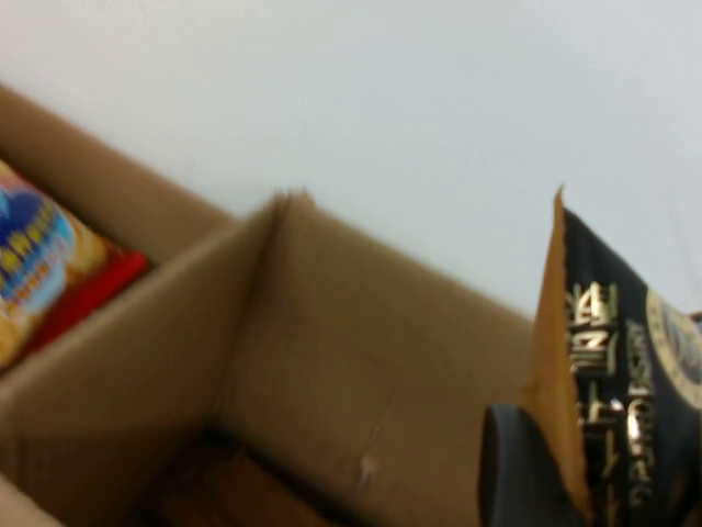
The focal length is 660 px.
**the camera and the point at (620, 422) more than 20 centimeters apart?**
No

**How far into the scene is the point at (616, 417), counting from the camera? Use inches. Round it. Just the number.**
4

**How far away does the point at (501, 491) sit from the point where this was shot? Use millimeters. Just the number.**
86

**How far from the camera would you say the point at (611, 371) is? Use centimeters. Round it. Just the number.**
10

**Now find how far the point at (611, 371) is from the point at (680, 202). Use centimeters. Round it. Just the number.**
27

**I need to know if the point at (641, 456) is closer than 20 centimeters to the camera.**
Yes

